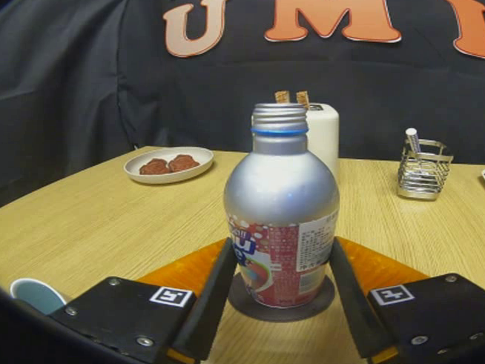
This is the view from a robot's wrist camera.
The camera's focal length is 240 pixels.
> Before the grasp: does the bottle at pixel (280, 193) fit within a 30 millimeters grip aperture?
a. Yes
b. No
b
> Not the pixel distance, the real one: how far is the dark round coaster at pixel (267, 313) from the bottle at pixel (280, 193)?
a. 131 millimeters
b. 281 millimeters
a
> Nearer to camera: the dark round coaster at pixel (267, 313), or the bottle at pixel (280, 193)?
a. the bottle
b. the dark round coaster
a
